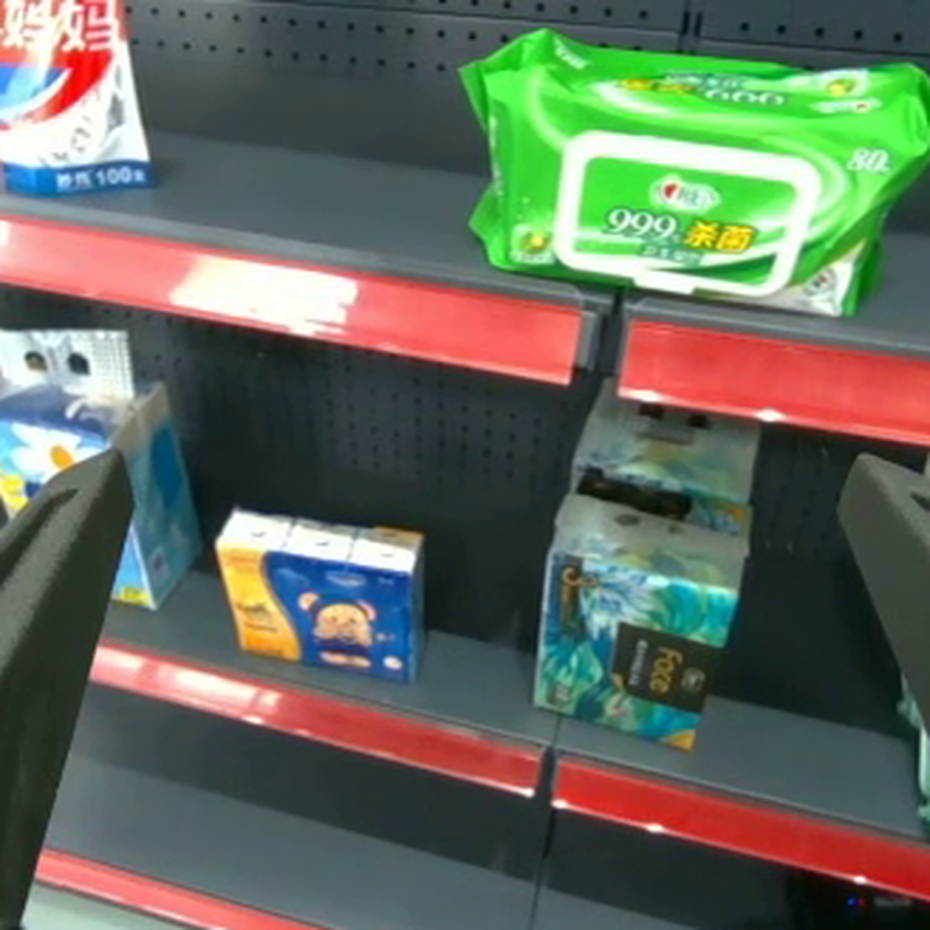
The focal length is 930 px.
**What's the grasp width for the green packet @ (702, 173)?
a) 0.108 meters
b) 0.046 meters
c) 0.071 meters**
a

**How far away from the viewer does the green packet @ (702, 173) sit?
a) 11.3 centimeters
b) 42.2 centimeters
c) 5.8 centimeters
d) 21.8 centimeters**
b

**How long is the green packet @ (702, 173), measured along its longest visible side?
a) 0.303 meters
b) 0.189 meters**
b

